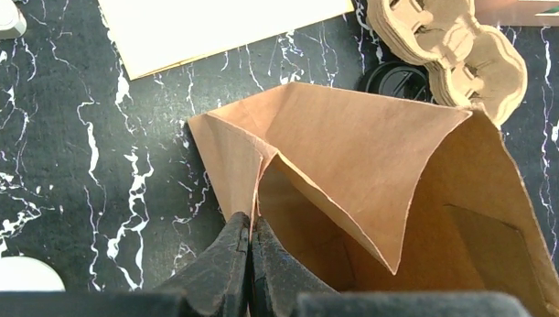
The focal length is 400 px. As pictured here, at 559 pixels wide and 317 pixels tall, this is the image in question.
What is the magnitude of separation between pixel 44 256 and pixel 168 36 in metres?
0.255

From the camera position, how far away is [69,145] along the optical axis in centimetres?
37.9

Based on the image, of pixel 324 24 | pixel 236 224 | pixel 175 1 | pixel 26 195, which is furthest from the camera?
pixel 324 24

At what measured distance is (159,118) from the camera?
408 millimetres

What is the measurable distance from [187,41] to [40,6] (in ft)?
0.466

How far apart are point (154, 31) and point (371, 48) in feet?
0.833

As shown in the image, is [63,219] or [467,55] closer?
[63,219]

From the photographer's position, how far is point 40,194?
1.218ft

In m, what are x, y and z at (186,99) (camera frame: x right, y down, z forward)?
(-0.099, -0.062, 0.417)

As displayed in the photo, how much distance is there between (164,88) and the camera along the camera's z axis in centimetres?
41.0

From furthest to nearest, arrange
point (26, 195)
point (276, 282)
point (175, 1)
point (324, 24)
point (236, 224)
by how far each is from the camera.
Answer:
point (324, 24)
point (175, 1)
point (26, 195)
point (236, 224)
point (276, 282)

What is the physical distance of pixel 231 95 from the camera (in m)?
0.434

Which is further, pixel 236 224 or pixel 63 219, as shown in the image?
pixel 63 219

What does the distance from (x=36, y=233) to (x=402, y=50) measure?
1.385 ft

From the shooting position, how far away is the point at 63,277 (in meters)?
0.378

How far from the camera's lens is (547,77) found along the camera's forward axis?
579 mm

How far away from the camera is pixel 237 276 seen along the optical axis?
0.285 ft

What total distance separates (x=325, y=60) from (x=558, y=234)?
436 millimetres

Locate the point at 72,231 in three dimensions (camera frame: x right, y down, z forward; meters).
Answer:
(-0.208, 0.073, 0.381)

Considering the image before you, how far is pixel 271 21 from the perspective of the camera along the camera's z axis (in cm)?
44.2

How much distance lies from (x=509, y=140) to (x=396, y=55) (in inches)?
9.11

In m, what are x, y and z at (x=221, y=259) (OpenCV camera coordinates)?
(-0.014, 0.024, 0.094)

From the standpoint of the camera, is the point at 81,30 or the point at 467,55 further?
the point at 467,55
